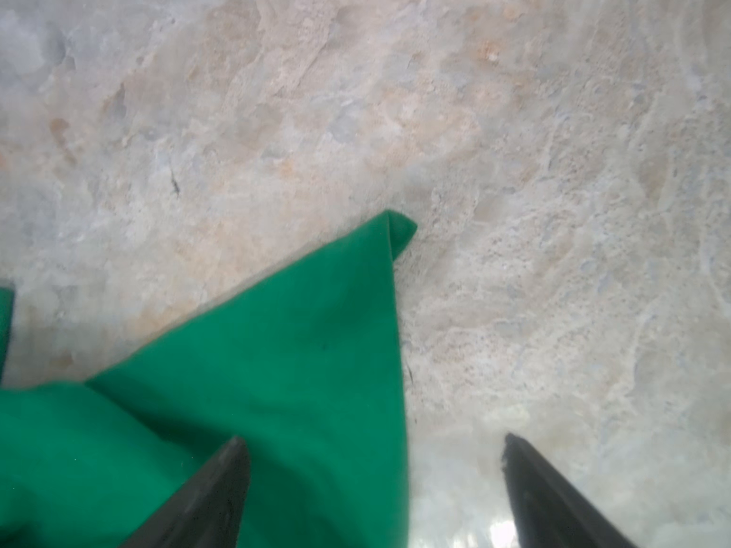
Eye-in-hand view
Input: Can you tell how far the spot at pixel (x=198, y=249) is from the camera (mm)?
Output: The camera is 174 millimetres from the spot at pixel (x=198, y=249).
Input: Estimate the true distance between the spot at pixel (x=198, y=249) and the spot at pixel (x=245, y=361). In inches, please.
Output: Somewhere around 2.4 inches.
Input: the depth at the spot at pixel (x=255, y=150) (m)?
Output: Depth: 0.173 metres.
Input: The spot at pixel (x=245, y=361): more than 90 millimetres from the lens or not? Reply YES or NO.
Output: YES
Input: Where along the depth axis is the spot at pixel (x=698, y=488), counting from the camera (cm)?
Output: Around 13.5 centimetres.
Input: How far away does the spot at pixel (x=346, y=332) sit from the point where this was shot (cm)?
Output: Its depth is about 15.6 centimetres.
